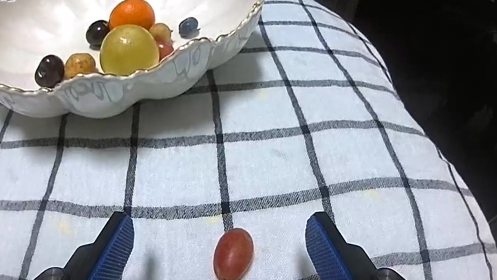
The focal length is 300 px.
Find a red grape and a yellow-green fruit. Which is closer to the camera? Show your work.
Red grape: pixel (233, 255), depth ≈ 13.5 cm
Yellow-green fruit: pixel (129, 49), depth ≈ 20.2 cm
Compare the depths: 13.5 < 20.2
Closer: red grape
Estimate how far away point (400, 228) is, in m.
0.150
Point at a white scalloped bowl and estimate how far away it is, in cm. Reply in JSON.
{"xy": [47, 5], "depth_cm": 28.2}
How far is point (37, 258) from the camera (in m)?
0.137
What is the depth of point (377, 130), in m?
0.202
